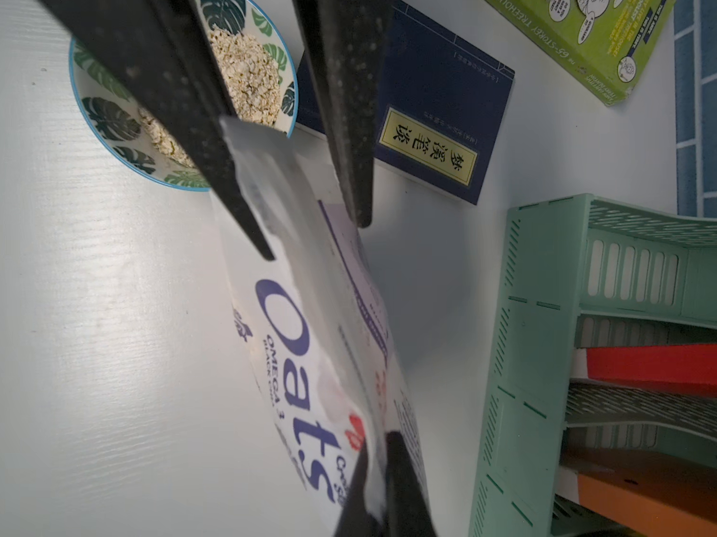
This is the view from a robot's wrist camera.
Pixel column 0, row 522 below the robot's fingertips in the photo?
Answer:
Yes
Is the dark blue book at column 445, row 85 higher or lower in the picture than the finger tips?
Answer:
Higher
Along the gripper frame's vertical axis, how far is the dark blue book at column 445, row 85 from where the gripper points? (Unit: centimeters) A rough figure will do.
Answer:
Up by 9 centimeters
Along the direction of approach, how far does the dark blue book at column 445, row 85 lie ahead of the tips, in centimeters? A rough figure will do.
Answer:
28 centimeters
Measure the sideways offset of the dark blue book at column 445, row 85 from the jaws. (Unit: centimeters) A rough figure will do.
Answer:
Right by 6 centimeters
